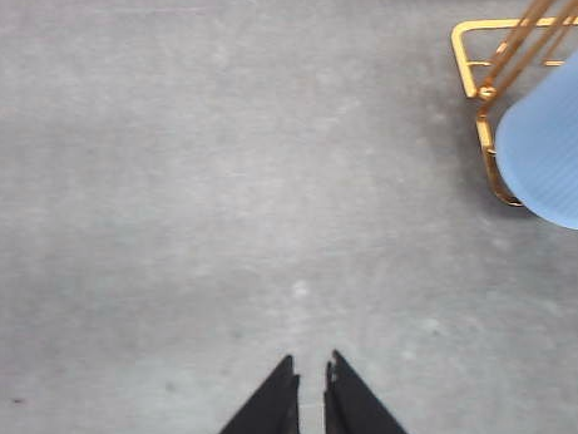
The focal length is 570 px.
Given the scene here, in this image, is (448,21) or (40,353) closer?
(40,353)

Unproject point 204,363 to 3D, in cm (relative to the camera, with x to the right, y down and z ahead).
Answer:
(-4.4, 7.8, 30.2)

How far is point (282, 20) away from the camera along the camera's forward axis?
1.256 feet

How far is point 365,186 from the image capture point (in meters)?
0.35

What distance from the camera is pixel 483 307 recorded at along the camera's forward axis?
324 mm

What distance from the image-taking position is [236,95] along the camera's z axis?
0.36 metres

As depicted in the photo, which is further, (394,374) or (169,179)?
(169,179)

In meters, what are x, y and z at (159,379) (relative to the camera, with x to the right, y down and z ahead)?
(-0.067, 0.085, 0.297)

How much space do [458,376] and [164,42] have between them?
0.27 m

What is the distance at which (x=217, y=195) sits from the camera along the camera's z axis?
336mm

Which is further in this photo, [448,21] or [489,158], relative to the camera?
[448,21]

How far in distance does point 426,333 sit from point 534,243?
0.296 ft

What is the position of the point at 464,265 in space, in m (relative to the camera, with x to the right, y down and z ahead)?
(0.104, 0.029, 0.333)

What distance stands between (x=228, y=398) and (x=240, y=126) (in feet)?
0.53

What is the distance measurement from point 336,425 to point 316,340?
0.22 meters

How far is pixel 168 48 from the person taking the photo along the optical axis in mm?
368

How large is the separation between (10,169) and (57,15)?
0.352ft

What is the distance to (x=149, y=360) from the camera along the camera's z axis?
0.30 meters

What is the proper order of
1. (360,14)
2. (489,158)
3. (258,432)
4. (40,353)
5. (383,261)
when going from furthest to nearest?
(360,14), (489,158), (383,261), (40,353), (258,432)

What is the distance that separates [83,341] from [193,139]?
13.1cm

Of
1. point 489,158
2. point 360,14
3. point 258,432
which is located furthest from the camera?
point 360,14

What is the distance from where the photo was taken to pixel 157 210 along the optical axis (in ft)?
1.08

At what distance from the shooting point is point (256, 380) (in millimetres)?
300
